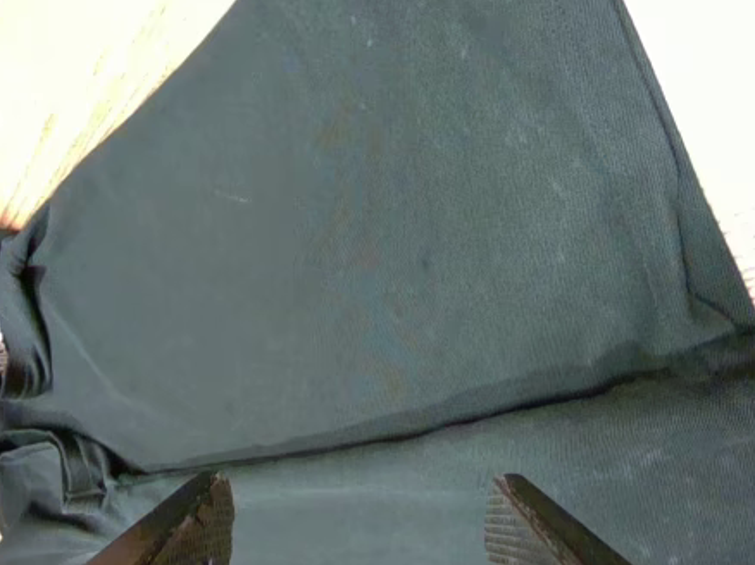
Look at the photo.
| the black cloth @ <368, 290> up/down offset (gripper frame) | Down by 33 mm. |
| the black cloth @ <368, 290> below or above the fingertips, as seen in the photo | Above. |
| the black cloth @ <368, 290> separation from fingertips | 169 mm. |
